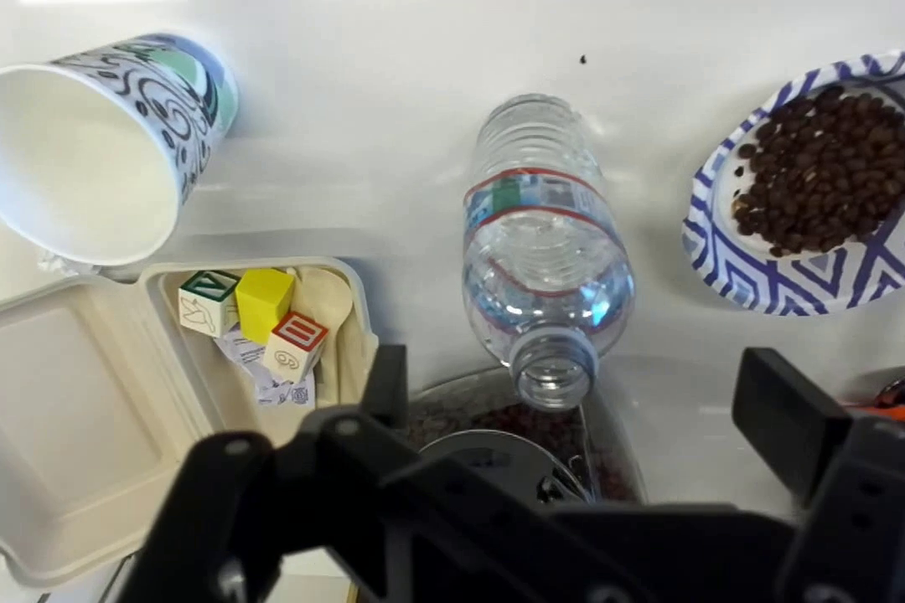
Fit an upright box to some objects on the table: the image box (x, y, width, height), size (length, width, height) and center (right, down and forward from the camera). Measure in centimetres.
1. clear plastic bottle: [463, 94, 171, 316]; [5.9, 4.5, 19.1]; [3.7, -4.2, 25.9] cm

